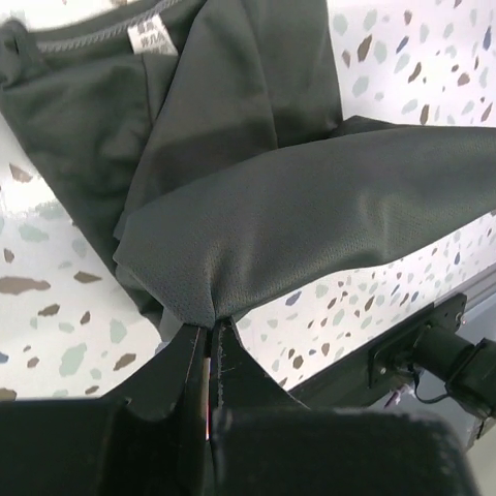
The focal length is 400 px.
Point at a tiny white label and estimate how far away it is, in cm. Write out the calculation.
Pixel: (150, 36)
Edge pixels: (133, 50), (168, 34)
Span in pixels = √((168 − 133)² + (50 − 34)²) = 38 px
Real span ≈ 2.3 cm
Distance from the camera = focal length × real span ÷ span in pixels = 400 × 2.3 ÷ 38 = 24.2 cm
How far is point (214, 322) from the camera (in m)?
0.127
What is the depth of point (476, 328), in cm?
68.3
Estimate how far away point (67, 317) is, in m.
0.268
